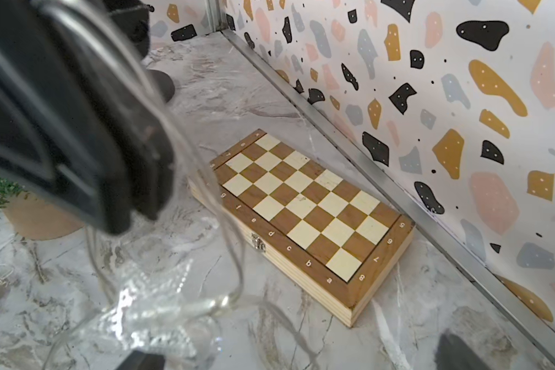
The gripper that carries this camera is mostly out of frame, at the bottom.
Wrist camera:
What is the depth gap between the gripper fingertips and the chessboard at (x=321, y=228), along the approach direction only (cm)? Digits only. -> 25.0
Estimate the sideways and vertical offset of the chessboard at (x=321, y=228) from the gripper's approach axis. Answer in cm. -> right 1.9, down 15.9
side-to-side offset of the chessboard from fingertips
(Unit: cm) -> right 1.9
